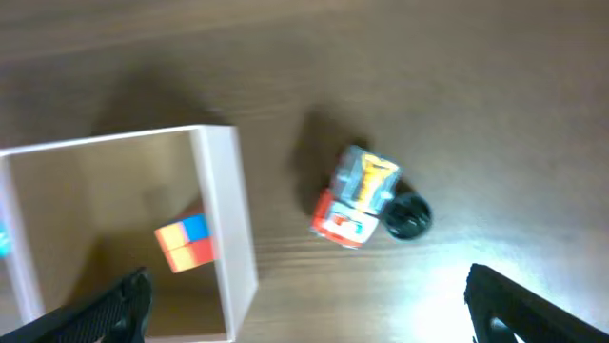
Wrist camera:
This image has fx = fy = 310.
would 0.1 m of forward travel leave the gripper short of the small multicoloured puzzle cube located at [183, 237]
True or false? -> True.
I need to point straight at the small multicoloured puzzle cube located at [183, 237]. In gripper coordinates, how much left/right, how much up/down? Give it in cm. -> Move the gripper 11.9 cm left and 11.6 cm down.
